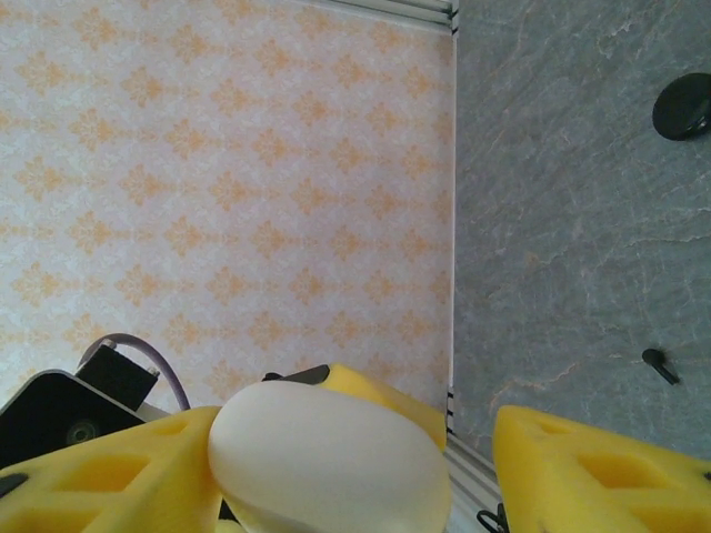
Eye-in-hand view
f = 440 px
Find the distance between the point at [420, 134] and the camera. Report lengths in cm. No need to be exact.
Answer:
76
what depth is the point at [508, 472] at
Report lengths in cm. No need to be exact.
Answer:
8
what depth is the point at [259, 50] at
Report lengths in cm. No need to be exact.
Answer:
67
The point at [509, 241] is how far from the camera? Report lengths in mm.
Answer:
555
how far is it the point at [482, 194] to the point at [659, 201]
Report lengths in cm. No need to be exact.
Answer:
26
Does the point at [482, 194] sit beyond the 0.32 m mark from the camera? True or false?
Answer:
True
